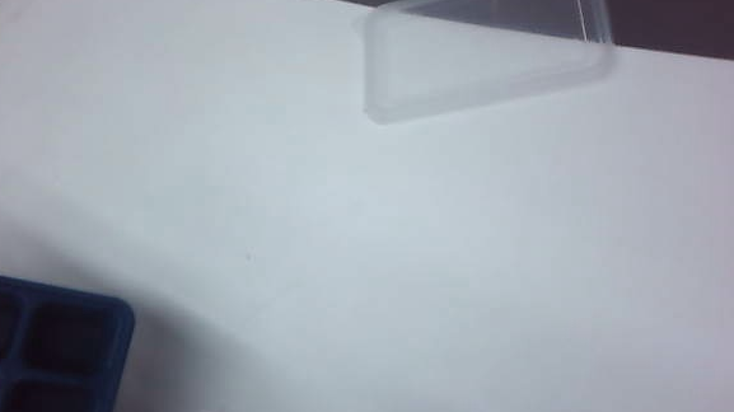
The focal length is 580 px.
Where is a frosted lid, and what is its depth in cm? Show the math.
Pixel: (489, 34)
Edge pixels: (365, 69), (606, 12)
Span in pixels = √((606 - 365)² + (69 - 12)²) = 248 px
Actual span ≈ 12.2 cm
Depth = focal length · actual span / span in pixels = 580 · 12.2 / 248 = 28.5 cm
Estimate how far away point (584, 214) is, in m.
0.252
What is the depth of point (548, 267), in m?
0.250
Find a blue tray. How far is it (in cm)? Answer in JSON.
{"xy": [15, 370], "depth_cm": 22.6}
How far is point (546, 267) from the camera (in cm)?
25.0
